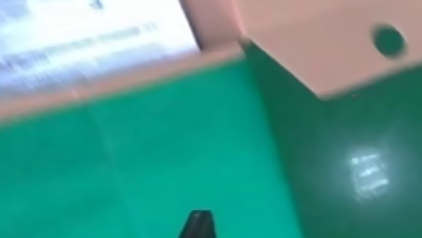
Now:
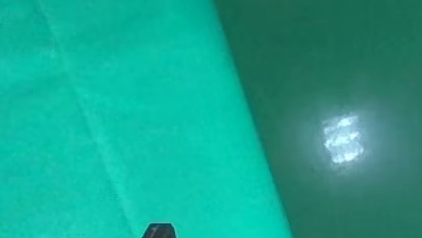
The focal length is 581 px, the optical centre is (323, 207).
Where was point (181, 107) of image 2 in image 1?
[229, 216]
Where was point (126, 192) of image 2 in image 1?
out of view
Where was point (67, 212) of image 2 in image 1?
out of view
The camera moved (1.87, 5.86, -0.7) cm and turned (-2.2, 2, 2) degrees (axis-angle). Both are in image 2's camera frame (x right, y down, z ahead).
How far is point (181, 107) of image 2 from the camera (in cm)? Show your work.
Match in image 1: (229, 216)
Lens distortion: small
With the camera's turn undone = (229, 216) rotated by (2.2, -2, -2) degrees = (208, 197)
Shift in y = 197 - 107 = 90 px
Pixels from centre = 197 - 207 = -10 px
Depth = (focal length * move down - pixels from centre * move ahead) / shift = (581 * 5.86 - (-10) * (-0.7)) / 90 = (3404.66 - 7) / 90 = 3397.66 / 90 = 37.8 cm
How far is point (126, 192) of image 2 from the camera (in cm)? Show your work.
Match in image 1: out of view, so can't triangulate
Depth: about 35.4 cm
